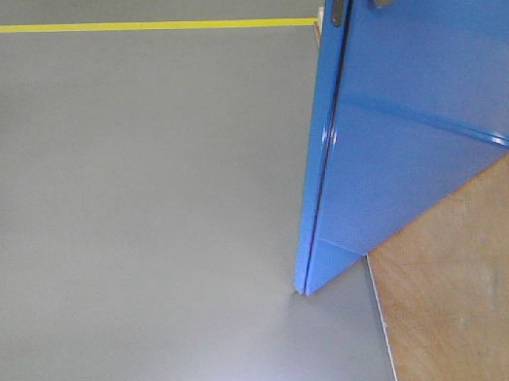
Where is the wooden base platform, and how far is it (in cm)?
(479, 292), 132.0 cm
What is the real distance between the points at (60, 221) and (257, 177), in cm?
64.2
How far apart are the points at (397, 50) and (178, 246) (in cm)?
94.1
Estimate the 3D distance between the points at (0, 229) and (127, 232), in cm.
39.8
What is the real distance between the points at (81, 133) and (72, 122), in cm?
8.0
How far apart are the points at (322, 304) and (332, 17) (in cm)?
90.3
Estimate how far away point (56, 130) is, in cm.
177.5
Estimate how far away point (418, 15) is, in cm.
72.8
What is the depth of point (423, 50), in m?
0.81
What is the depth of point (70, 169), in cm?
165.6
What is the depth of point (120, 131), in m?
1.75
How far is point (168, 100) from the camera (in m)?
1.85
